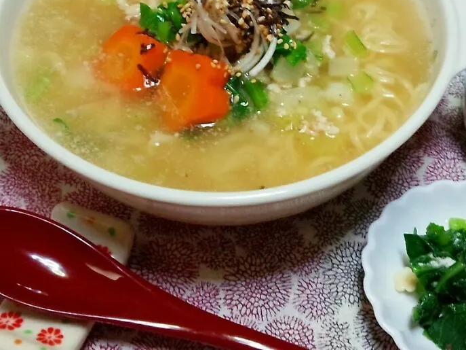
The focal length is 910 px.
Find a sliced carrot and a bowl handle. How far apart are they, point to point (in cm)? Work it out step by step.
Sliced carrot: at (192, 90), depth ≈ 37.6 cm
Bowl handle: at (462, 22), depth ≈ 38.5 cm
Difference in the image plane ≈ 11.7 cm
Depth difference = 38.5 - 37.6 = 0.9 cm
Total distance = sqrt(difference in the image plane^2 + depth difference^2) = sqrt(11.7^2 + 0.9^2) = 11.7 cm
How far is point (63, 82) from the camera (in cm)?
38.9
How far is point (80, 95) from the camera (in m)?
0.39
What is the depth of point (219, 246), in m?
0.38
